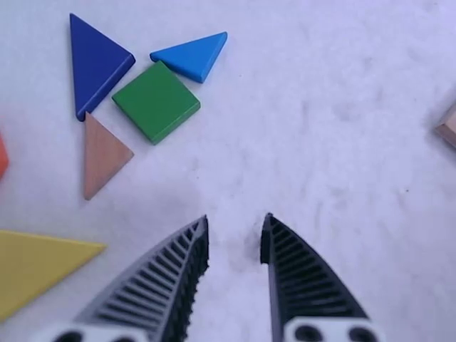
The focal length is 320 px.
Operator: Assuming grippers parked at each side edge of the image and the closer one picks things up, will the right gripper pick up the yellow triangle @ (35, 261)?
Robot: no
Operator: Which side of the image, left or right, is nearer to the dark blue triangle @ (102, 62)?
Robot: left
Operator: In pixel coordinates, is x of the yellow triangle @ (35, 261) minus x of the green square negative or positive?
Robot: negative
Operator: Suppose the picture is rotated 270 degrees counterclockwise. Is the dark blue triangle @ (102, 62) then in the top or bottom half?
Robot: top
